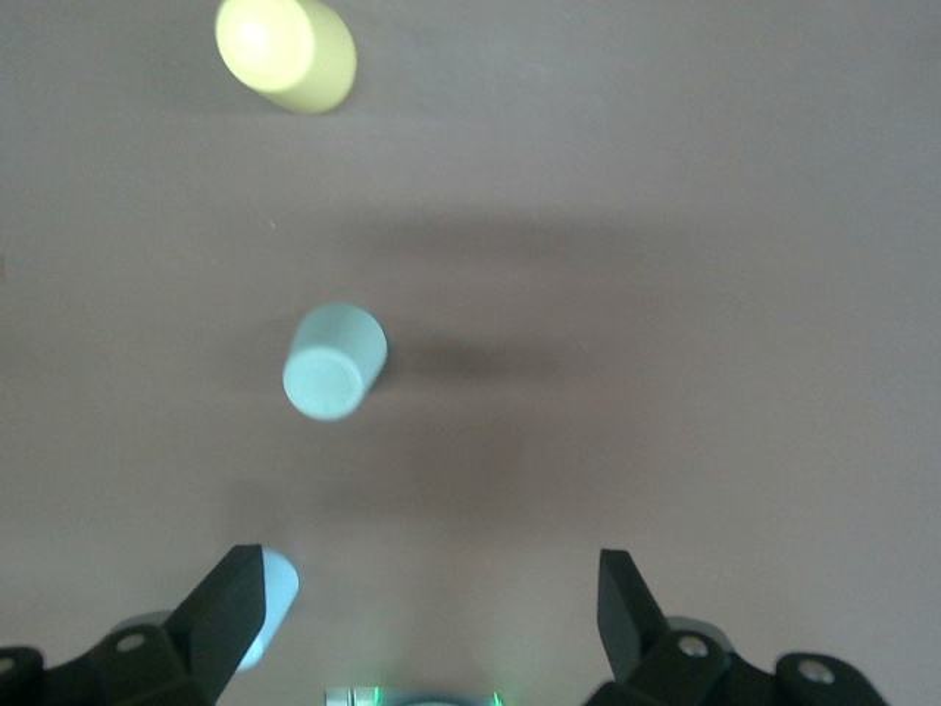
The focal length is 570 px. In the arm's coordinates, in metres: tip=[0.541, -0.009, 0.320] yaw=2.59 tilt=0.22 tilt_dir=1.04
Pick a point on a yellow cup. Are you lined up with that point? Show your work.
Yellow cup: at (288, 50)
Going straight down, the gripper lands at: (455, 298)
Error right in the picture ≈ -0.093 m
Error up in the picture ≈ 0.170 m
Picture right, in the arm's axes = (cos(yaw), sin(yaw)) = (cos(2.59), sin(2.59)) = (-0.852, 0.524)
Picture up, in the arm's axes = (-sin(yaw), cos(yaw)) = (-0.524, -0.852)
Move = error right × picture right + error up × picture up = -0.093 × (-0.852, 0.524) + 0.170 × (-0.524, -0.852) = (-0.010, -0.194) m
New position = tip + move = (0.541, -0.009) + (-0.010, -0.194) = (0.531, -0.203) m
Length of the move = √((-0.010)² + (-0.194)²) = 0.194 m
Lined up (within 0.02 m)? 0.194 ≥ 0.02, so no
